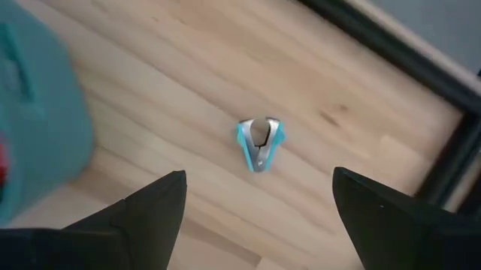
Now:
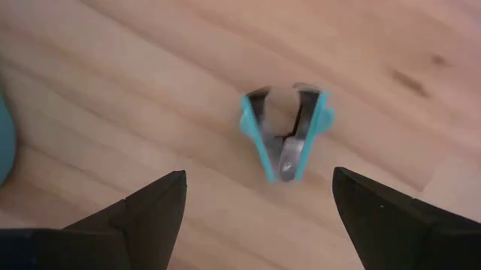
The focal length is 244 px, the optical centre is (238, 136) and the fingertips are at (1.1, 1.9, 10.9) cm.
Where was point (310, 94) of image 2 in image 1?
[274, 123]
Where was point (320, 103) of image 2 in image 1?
[280, 128]
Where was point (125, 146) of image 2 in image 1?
[159, 147]
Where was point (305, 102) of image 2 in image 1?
[271, 127]
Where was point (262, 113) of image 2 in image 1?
[248, 132]
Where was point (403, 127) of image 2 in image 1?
[325, 143]
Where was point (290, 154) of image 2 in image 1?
[262, 156]
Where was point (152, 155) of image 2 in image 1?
[176, 153]
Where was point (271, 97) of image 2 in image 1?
[253, 123]
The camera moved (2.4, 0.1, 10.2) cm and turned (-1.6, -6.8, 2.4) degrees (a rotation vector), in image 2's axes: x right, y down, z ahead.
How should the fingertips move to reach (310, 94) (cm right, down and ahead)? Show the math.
Same point in image 1: (274, 123)
Lens distortion: small
With the camera's turn undone = (274, 123) rotated by (1.6, 6.8, -2.4) degrees = (304, 114)
Disparity in y = 114 - 94 = 20 px
Pixels from centre = 114 - 136 = -22 px
Depth = (focal length × move down - pixels from centre × move ahead) / disparity = (244 × 0.1 - (-22) × 10.2) / 20 = (24.4 - (-224.4)) / 20 = 248.8 / 20 = 12.4 cm
Right of the camera = (x - centre x) × depth / focal length = (310 - 238) × 12.4 / 244 = 3.7 cm
Down from the camera = (y - centre y) × depth / focal length = (94 - 136) × 12.4 / 244 = -2.1 cm
Offset = (right, down, depth) - fingertips = (3.7, -2.1, 12.4) - (1.1, 1.9, 10.9) = (2.6, -4.0, 1.5) cm
Between the fingers? no
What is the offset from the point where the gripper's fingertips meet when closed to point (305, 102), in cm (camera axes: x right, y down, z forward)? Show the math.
Same point in image 1: (271, 127)
Lens distortion: small
With the camera's turn undone = (271, 127) rotated by (1.6, 6.8, -2.4) degrees = (301, 118)
Disparity in y = 118 - 102 = 16 px
Pixels from centre = 118 - 136 = -18 px
Depth = (focal length × move down - pixels from centre × move ahead) / disparity = (244 × 0.1 - (-18) × 10.2) / 16 = (24.4 - (-183.6)) / 16 = 208 / 16 = 13.0 cm
Right of the camera = (x - centre x) × depth / focal length = (305 - 238) × 13.0 / 244 = 3.6 cm
Down from the camera = (y - centre y) × depth / focal length = (102 - 136) × 13.0 / 244 = -1.8 cm
Offset = (right, down, depth) - fingertips = (3.6, -1.8, 13.0) - (1.1, 1.9, 10.9) = (2.5, -3.7, 2.1) cm
Between the fingers? no
